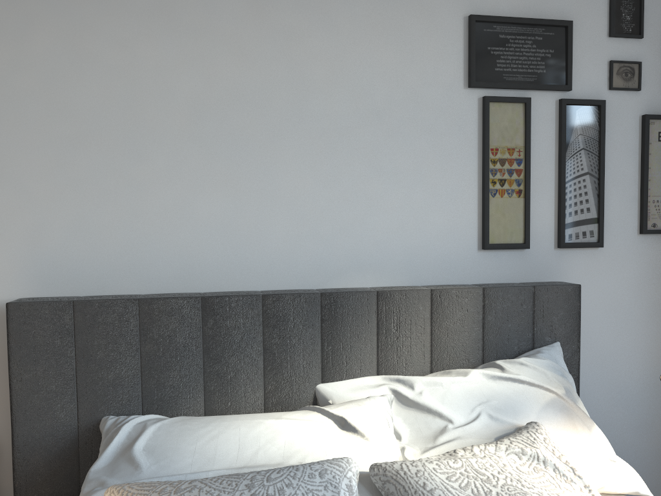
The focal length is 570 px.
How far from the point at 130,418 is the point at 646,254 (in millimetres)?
1782

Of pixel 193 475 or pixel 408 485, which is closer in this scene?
pixel 408 485

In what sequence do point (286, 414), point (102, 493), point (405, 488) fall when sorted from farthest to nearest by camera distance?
point (286, 414), point (102, 493), point (405, 488)

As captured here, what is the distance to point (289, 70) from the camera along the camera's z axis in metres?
1.77

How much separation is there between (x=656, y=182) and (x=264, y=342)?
1476mm

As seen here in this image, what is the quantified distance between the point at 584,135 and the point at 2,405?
2027 mm

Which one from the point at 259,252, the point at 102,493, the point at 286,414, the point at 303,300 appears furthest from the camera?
the point at 259,252

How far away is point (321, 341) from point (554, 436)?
671mm

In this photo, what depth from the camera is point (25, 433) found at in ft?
5.00

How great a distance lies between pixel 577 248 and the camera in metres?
1.98

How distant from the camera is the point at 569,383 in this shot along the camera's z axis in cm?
163

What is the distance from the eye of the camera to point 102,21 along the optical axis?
65.4 inches

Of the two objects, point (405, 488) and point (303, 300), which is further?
point (303, 300)

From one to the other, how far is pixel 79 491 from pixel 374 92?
145cm

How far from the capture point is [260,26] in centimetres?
175

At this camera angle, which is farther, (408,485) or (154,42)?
(154,42)

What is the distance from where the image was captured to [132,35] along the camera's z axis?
1679 millimetres

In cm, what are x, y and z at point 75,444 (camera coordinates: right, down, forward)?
(-69, 50, 155)

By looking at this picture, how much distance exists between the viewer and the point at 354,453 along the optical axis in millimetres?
1330

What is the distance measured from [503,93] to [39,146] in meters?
1.45

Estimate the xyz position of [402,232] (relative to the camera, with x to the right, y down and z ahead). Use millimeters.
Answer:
(234, -83, 1860)

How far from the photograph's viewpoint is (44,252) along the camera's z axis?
5.46ft

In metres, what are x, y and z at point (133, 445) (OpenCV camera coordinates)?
(-0.48, 0.46, 1.40)
